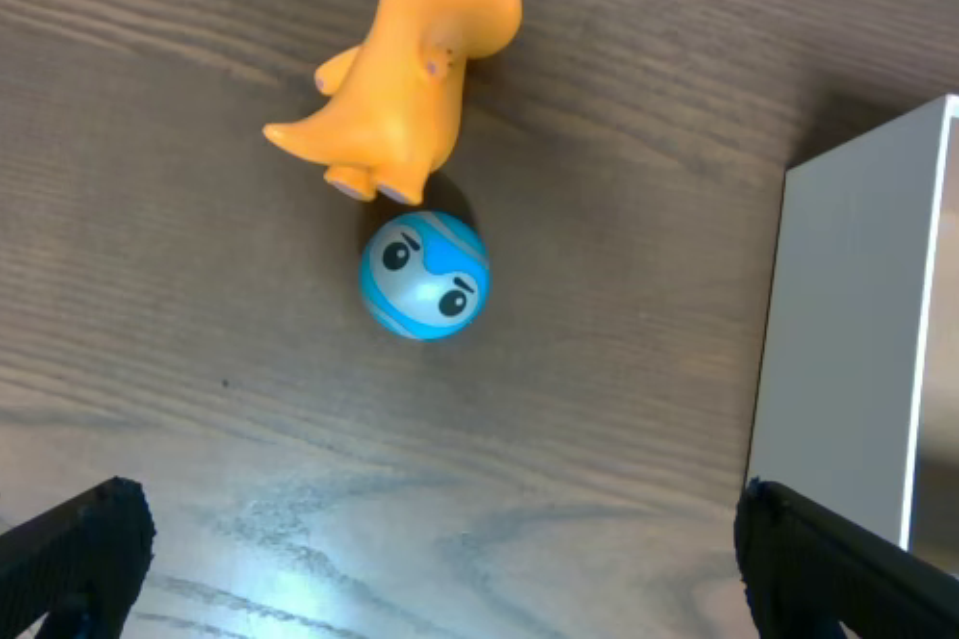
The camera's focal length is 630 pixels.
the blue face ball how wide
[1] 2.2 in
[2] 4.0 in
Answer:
1
